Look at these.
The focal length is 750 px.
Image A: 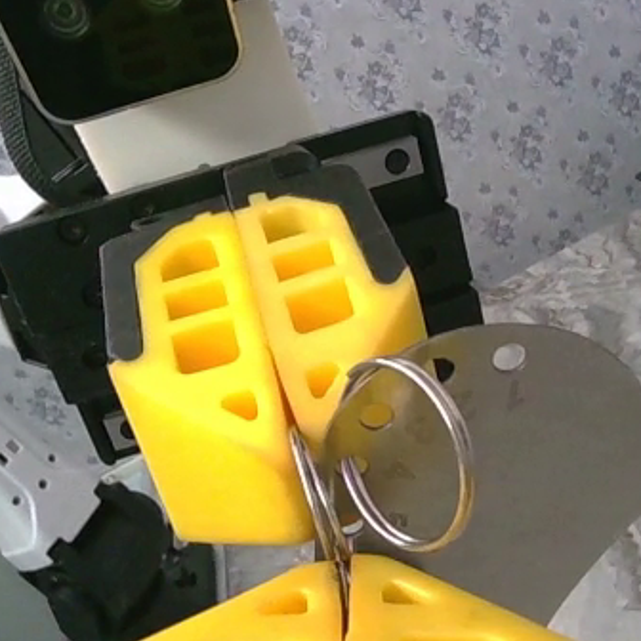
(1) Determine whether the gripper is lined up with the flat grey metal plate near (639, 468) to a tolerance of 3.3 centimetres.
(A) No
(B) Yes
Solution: (A)
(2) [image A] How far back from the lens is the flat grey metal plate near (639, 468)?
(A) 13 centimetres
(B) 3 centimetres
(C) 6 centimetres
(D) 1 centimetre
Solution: (A)
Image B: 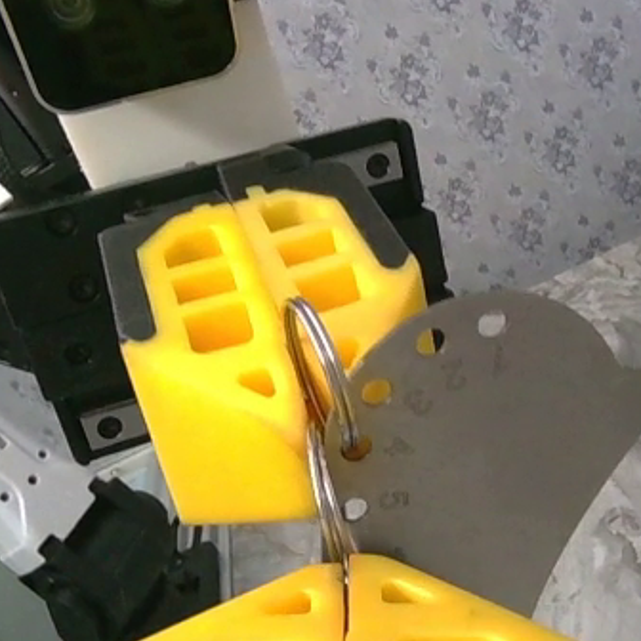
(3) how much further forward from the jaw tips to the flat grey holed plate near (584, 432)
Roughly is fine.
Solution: 2 centimetres
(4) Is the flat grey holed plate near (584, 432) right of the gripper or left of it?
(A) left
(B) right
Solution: (B)
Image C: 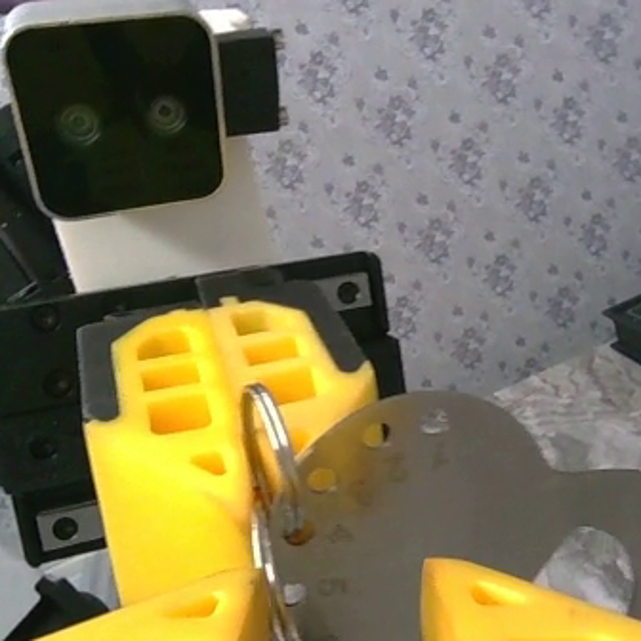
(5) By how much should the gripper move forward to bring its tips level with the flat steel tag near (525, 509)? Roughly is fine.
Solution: 3 centimetres
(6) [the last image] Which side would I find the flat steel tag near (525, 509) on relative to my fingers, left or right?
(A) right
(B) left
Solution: (A)
